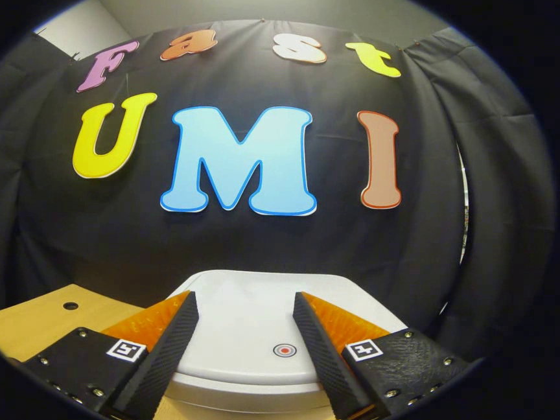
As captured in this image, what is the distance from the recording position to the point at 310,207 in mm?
440

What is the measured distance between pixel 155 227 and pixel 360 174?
52.0cm

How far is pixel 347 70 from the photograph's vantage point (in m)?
0.50

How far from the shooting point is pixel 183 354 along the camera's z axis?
3.29 inches

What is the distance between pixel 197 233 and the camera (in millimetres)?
428

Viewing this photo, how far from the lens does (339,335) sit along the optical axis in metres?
0.09

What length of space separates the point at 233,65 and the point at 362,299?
27.03 inches

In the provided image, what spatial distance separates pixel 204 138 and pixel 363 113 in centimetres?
43.1

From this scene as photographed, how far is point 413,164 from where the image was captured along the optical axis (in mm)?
517

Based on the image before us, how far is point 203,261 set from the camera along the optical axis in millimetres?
437

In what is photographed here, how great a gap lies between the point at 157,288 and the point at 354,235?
536 mm

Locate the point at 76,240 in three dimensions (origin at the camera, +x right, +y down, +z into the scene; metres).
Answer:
(-0.608, 0.104, 0.389)

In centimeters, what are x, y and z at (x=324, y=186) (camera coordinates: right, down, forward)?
(10.3, -5.9, 46.2)

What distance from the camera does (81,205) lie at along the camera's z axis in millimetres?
386

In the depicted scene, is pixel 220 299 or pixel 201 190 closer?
pixel 220 299

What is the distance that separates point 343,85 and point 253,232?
1.766 feet

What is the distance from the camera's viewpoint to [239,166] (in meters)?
0.42

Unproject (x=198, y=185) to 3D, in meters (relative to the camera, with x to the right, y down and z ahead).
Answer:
(-0.175, -0.062, 0.415)

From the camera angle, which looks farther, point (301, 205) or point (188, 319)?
point (301, 205)

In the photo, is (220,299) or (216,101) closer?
(220,299)

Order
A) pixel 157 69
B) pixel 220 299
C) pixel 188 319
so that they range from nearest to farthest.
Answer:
pixel 188 319
pixel 220 299
pixel 157 69

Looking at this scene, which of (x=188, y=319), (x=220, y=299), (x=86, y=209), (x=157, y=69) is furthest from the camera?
(x=157, y=69)

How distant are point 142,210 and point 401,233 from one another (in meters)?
0.70
